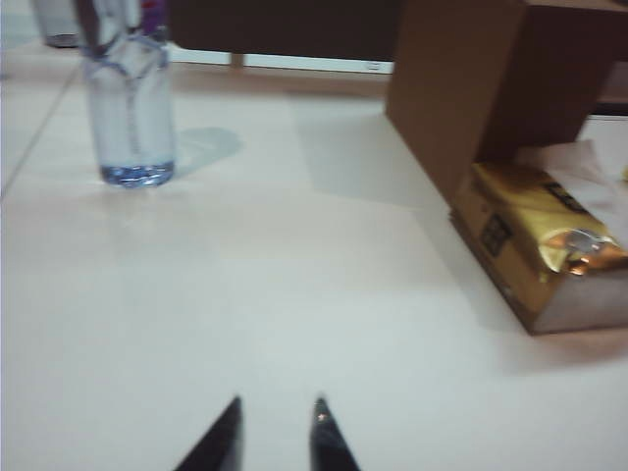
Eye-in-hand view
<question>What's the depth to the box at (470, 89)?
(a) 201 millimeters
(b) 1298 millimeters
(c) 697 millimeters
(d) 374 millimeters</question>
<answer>d</answer>
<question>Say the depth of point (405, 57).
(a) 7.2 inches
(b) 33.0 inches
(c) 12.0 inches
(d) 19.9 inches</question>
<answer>d</answer>
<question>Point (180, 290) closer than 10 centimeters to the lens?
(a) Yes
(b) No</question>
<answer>b</answer>
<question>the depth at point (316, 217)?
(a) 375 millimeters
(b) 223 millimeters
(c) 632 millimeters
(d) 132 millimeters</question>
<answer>a</answer>
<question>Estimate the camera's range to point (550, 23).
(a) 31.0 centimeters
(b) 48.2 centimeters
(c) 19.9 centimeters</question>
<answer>a</answer>
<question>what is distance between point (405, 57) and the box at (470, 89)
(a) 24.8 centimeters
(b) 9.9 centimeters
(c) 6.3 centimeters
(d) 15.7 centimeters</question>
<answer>d</answer>
